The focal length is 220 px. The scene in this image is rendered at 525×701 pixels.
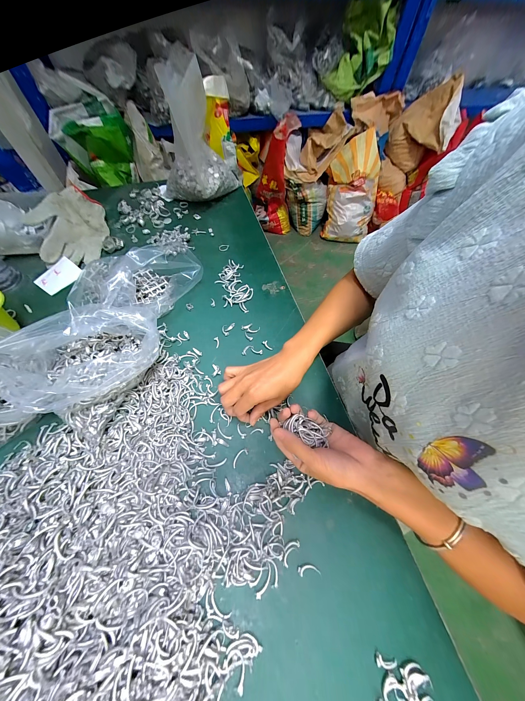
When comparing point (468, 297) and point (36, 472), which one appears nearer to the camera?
point (468, 297)

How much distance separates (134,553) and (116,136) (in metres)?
1.490

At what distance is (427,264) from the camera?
199mm

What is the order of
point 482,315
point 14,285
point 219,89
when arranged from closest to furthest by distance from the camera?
point 482,315 < point 14,285 < point 219,89

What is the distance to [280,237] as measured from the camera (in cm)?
170.0

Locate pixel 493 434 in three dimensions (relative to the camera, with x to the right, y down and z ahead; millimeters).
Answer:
(155, 56, 149)

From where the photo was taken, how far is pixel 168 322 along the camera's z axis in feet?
1.319

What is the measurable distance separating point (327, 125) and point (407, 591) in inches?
79.96

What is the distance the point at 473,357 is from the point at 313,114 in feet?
6.435

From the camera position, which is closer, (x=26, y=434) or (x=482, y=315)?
(x=482, y=315)

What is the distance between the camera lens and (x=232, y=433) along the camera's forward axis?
0.320 m

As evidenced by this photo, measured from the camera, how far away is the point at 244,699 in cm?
21.1

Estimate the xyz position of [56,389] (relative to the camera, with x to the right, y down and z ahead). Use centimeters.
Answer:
(-26.5, 5.0, 28.7)

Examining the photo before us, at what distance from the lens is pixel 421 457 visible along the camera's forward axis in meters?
0.188

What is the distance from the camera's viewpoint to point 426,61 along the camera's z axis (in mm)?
1371

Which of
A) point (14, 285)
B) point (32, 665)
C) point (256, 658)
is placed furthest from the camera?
point (14, 285)

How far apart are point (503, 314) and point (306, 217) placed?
5.787ft

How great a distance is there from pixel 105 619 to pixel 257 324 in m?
0.389

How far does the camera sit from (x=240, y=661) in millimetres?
221

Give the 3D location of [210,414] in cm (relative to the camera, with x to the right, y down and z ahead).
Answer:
(-7.7, 9.5, 33.3)

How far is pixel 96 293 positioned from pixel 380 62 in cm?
195.3

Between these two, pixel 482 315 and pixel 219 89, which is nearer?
pixel 482 315

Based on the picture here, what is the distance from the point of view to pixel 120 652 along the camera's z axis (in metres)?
0.199
